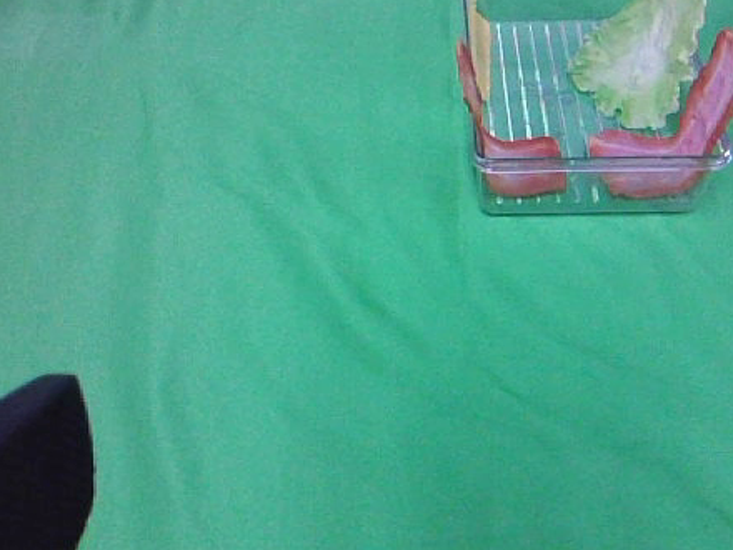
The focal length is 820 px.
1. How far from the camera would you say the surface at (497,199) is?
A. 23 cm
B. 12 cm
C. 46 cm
C
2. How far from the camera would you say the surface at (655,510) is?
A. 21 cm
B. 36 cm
B
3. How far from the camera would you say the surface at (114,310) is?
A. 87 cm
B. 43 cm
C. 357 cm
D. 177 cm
B
